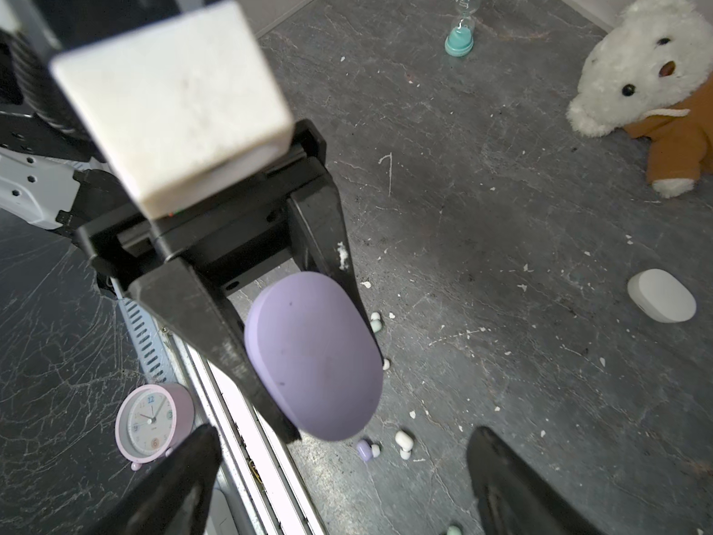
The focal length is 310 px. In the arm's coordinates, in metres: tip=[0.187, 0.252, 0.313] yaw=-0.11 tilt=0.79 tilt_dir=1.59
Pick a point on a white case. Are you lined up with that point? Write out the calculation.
White case: pixel (662, 295)
Going straight down, the gripper lands at: (347, 431)
Offset right in the picture ≈ 0.326 m
Offset up in the picture ≈ 0.093 m
Picture right, in the arm's axes = (cos(yaw), sin(yaw)) = (cos(-0.11), sin(-0.11)) = (0.994, -0.110)
Picture up, in the arm's axes = (-sin(yaw), cos(yaw)) = (0.110, 0.994)
Move = offset right × picture right + offset up × picture up = 0.326 × (0.994, -0.110) + 0.093 × (0.110, 0.994) = (0.334, 0.057) m
New position = tip + move = (0.187, 0.252) + (0.334, 0.057) = (0.521, 0.309) m
Length of the move = √(0.334² + 0.057²) = 0.339 m
Lined up (within 0.02 m)? 0.339 ≥ 0.02, so no
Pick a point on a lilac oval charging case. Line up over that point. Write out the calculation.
Lilac oval charging case: pixel (312, 356)
Going straight down, the gripper lands at: (347, 431)
Offset right in the picture ≈ -0.011 m
Offset up in the picture ≈ 0.024 m
Picture right, in the arm's axes = (cos(yaw), sin(yaw)) = (cos(-0.11), sin(-0.11)) = (0.994, -0.110)
Picture up, in the arm's axes = (-sin(yaw), cos(yaw)) = (0.110, 0.994)
Move = offset right × picture right + offset up × picture up = -0.011 × (0.994, -0.110) + 0.024 × (0.110, 0.994) = (-0.008, 0.025) m
New position = tip + move = (0.187, 0.252) + (-0.008, 0.025) = (0.179, 0.277) m
Length of the move = √((-0.008)² + 0.025²) = 0.026 m
Lined up already (within 0.02 m)? 0.026 ≥ 0.02, so no
